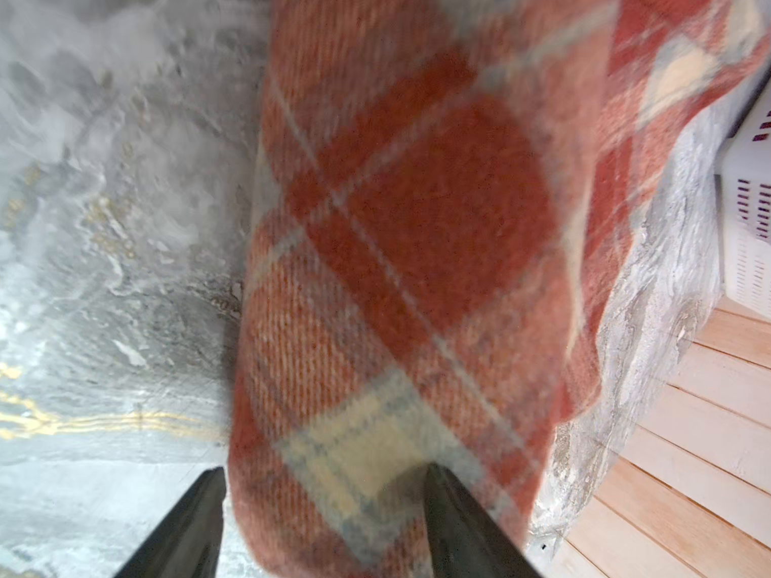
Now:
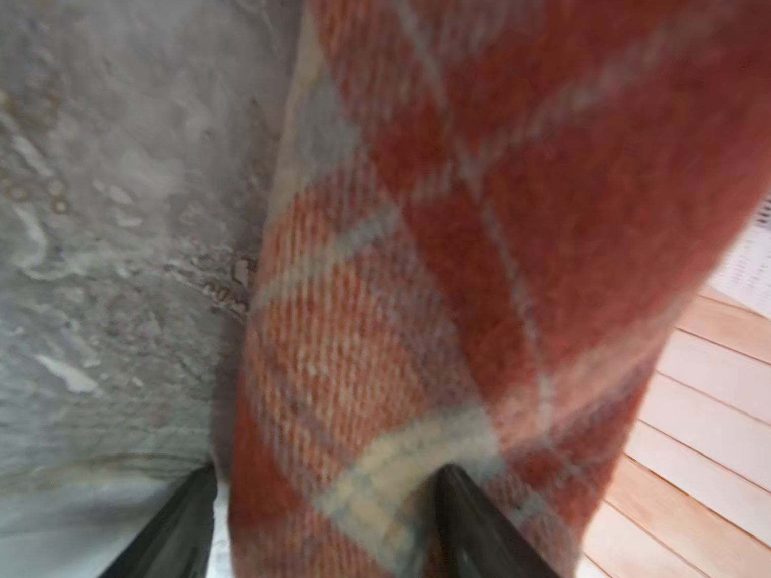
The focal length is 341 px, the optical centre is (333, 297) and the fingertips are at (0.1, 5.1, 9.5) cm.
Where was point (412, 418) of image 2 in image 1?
[349, 395]
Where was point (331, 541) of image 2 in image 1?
[287, 481]
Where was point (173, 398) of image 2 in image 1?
[193, 375]
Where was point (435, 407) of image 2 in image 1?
[365, 381]
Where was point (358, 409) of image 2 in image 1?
[298, 378]
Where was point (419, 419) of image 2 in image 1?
[355, 396]
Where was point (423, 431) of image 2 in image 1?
[362, 408]
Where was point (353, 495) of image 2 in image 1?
[307, 457]
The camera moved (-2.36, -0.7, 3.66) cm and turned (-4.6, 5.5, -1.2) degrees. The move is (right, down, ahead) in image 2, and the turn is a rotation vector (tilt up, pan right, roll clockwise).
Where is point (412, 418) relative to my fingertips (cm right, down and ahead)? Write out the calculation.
In image 1: (349, 395)
Lens distortion: small
Without the rotation = (349, 395) rotated by (4.6, -5.5, 1.2) degrees = (314, 366)
Disparity in x = 314 − 412 = -98 px
Pixels from centre = 314 − 333 = -19 px
Depth = (focal length × move right − pixels from centre × move ahead) ÷ disparity = (341 × (-2.36) − (-19) × 3.66) ÷ (-98) = (-804.76 − (-69.54)) ÷ (-98) = -735.22 ÷ (-98) = 7.5 cm
Right of the camera ≈ 1.8 cm
Down from the camera ≈ 2.5 cm
Offset = (right, down, depth) − fingertips = (1.8, 2.5, 7.5) − (0.1, 5.1, 9.5) = (1.7, -2.6, -2.0) cm
Between the fingers? no
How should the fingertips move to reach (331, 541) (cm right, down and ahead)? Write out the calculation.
In image 1: (287, 481)
Lens distortion: small
Without the rotation = (287, 481) rotated by (4.6, -5.5, 1.2) degrees = (252, 449)
Disparity in y = 449 − 541 = -92 px
Pixels from centre = 449 − 297 = 152 px
Depth = (focal length × move down − pixels from centre × move ahead) ÷ disparity = (341 × (-0.7) − 152 × 3.66) ÷ (-92) = (-238.7 − 556.32) ÷ (-92) = -795.02 ÷ (-92) = 8.6 cm
Right of the camera ≈ 0.0 cm
Down from the camera ≈ 5.8 cm
Offset = (right, down, depth) − fingertips = (0.0, 5.8, 8.6) − (0.1, 5.1, 9.5) = (-0.1, 0.7, -0.9) cm
Between the fingers? yes
